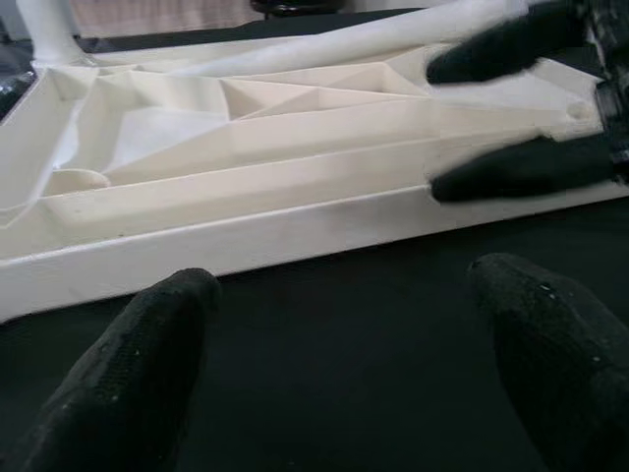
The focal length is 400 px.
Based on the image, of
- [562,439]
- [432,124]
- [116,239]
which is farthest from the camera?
[432,124]

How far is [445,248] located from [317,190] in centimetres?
8.3

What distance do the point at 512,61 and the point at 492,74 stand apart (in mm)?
10

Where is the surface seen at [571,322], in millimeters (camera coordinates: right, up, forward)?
(42, -14, 66)

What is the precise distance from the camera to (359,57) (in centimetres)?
41.8

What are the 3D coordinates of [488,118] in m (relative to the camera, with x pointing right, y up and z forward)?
(0.133, 0.092, 0.307)

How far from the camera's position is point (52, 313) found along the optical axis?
0.190m

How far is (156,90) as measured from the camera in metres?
0.375

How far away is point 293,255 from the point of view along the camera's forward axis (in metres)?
0.211

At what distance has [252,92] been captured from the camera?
352mm

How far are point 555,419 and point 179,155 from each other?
0.805 feet

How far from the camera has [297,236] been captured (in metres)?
0.206

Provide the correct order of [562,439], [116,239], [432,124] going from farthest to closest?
[432,124]
[116,239]
[562,439]

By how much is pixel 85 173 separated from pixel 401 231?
0.182 meters

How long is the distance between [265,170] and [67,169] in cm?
11.3

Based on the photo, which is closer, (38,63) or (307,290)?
(307,290)

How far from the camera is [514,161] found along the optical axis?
155mm

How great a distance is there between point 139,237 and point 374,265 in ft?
0.389

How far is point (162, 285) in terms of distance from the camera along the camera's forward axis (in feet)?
0.269

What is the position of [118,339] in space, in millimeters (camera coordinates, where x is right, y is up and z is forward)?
(-33, -17, 66)

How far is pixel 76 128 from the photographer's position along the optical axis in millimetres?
284

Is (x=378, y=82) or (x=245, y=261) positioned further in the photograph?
(x=378, y=82)

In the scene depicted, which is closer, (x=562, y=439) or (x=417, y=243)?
(x=562, y=439)
